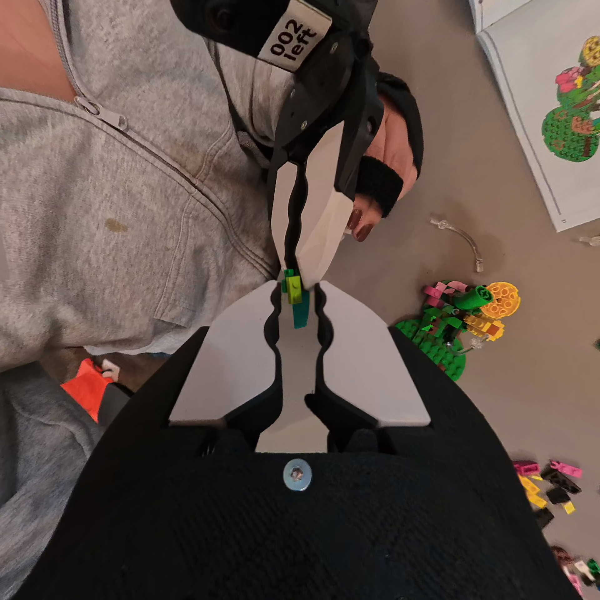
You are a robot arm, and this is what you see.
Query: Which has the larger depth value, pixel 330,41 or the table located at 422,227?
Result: the table located at 422,227
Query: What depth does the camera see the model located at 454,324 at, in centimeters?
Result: approx. 23.0 centimeters
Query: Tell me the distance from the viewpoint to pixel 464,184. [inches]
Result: approx. 9.6 inches
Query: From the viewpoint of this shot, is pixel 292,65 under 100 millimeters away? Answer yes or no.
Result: no
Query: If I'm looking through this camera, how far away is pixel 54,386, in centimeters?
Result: approx. 21.9 centimeters
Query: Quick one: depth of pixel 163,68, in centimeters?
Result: approx. 20.2 centimeters
